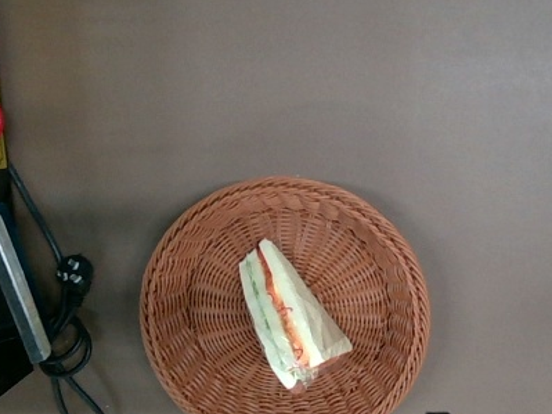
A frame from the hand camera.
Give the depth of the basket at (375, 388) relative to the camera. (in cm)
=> 56 cm
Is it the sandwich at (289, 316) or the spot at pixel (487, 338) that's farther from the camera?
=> the spot at pixel (487, 338)
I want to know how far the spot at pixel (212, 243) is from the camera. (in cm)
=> 58 cm
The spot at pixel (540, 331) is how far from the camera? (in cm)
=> 56 cm
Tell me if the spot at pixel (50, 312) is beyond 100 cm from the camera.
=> no
